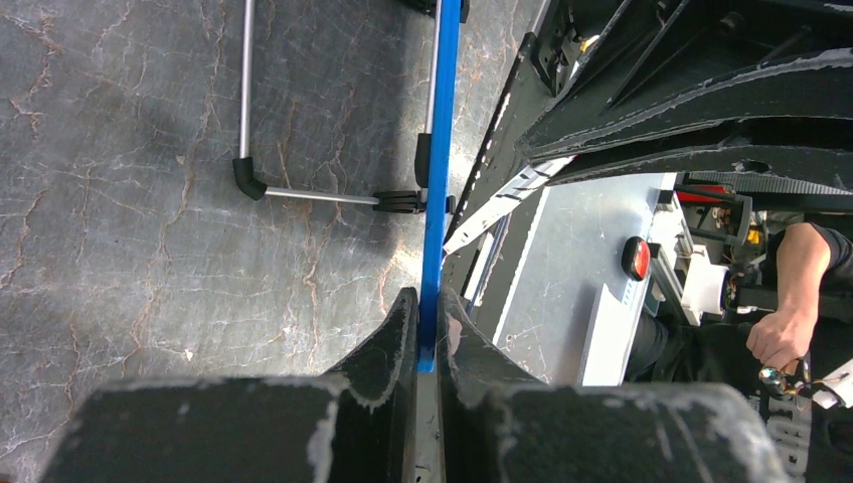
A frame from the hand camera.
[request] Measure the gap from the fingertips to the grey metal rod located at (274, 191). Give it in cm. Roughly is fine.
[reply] around 16 cm
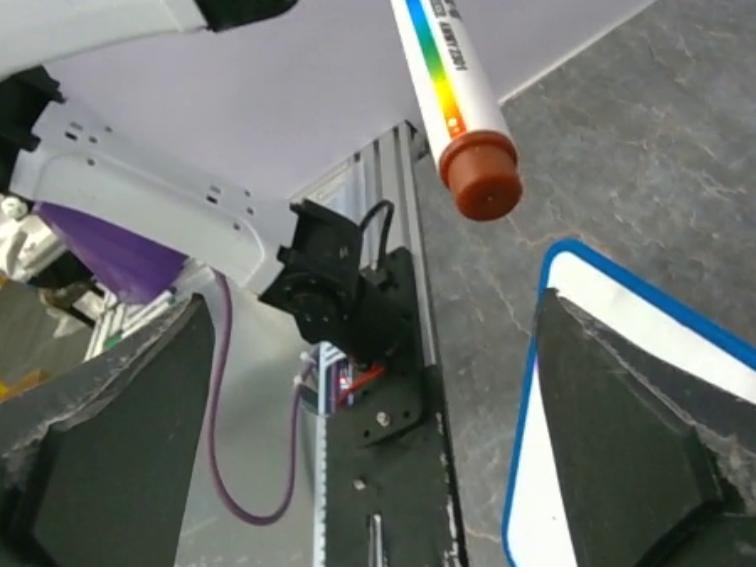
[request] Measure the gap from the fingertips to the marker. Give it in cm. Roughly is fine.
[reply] around 6 cm
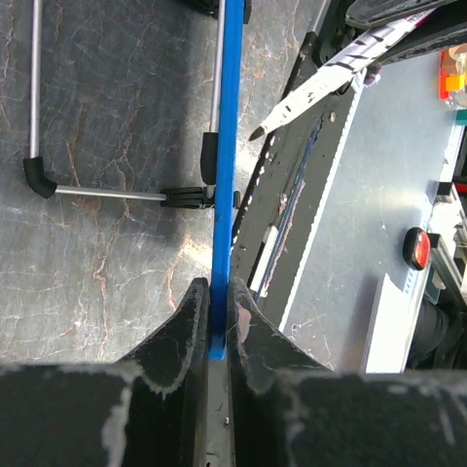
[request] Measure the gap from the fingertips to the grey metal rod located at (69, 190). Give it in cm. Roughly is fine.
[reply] around 16 cm
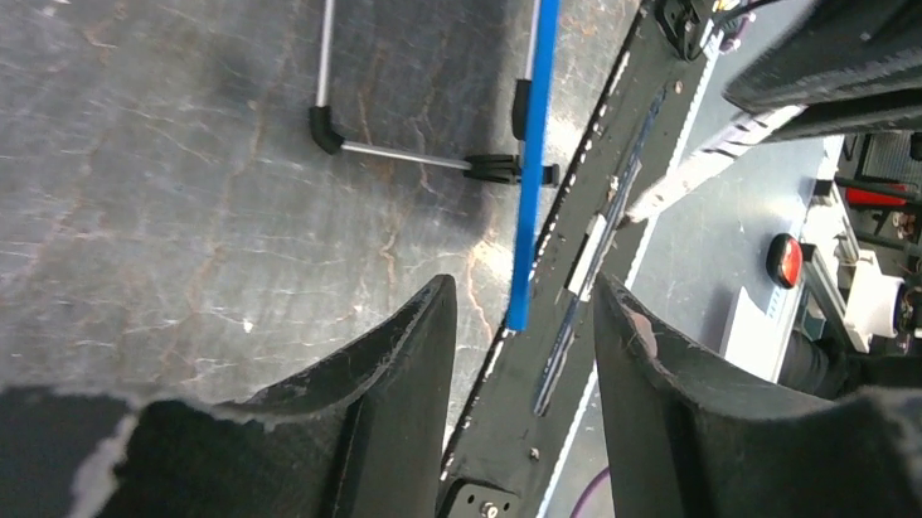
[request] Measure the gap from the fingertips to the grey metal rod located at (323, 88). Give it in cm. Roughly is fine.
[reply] around 18 cm
